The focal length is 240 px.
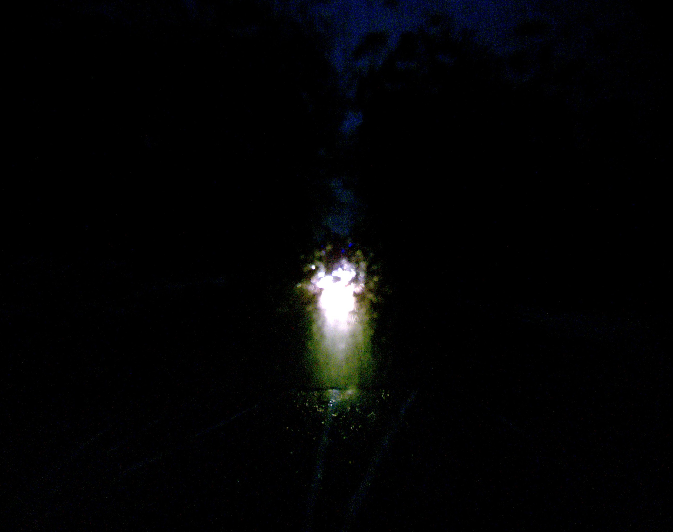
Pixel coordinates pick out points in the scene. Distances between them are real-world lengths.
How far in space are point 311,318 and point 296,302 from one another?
3256 millimetres

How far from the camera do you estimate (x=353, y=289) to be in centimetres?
1758

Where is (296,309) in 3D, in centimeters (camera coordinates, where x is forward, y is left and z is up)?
(993, 173, -170)

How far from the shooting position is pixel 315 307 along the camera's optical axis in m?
10.2

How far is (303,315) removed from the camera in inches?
331

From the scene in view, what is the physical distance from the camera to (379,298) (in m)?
12.6

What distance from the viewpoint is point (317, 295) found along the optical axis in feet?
49.2

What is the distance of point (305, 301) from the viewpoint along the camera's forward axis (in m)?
11.8

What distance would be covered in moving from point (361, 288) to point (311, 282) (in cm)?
836

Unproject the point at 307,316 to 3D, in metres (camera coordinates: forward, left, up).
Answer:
(8.41, 1.10, -1.69)

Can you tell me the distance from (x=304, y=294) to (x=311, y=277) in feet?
44.2

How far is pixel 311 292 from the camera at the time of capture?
15.9 meters

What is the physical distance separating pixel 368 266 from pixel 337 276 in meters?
53.2

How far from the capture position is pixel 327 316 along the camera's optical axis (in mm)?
8055

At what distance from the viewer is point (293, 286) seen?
13427mm

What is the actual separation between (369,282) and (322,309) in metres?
14.5

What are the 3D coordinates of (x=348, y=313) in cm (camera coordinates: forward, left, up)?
(881, -38, -167)
